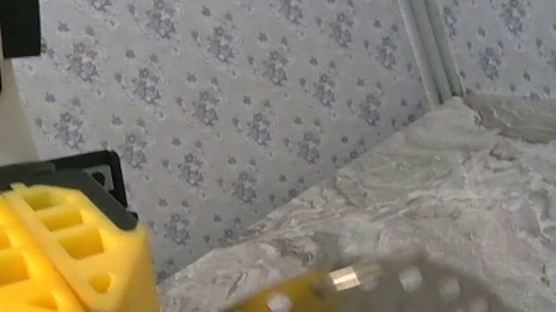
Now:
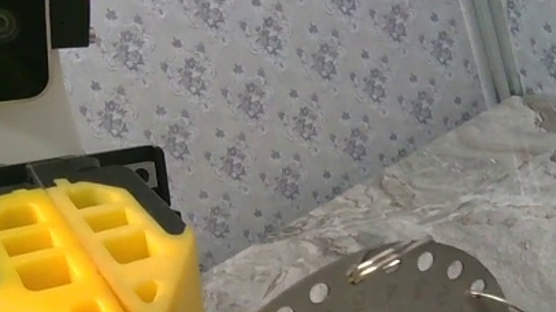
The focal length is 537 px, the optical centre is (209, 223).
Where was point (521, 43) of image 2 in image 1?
[458, 46]
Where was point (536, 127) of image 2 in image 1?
[475, 126]
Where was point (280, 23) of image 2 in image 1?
[230, 33]
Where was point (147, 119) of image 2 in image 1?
[103, 130]
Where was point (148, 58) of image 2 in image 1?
[102, 68]
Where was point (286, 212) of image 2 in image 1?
[245, 216]
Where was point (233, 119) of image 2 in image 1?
[189, 127]
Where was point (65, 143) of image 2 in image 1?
[20, 151]
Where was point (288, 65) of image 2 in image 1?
[240, 72]
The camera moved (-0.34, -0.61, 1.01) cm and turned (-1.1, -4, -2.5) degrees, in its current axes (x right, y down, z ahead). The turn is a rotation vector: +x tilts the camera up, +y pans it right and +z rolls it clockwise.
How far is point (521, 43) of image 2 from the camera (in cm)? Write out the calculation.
Match in image 1: (458, 46)
Lens distortion: small
Without the rotation = (458, 46) rotated by (1.1, 4, 2.5) degrees = (515, 40)
Shift in x = 515 − 521 = -6 px, too small to triangulate
Estimated depth ≈ 74.3 cm
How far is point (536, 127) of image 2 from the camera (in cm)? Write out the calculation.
Match in image 1: (475, 126)
Lens distortion: small
Without the rotation = (475, 126) rotated by (1.1, 4, 2.5) degrees = (529, 124)
Shift in x = 529 − 536 = -7 px, too small to triangulate
Estimated depth ≈ 64.7 cm
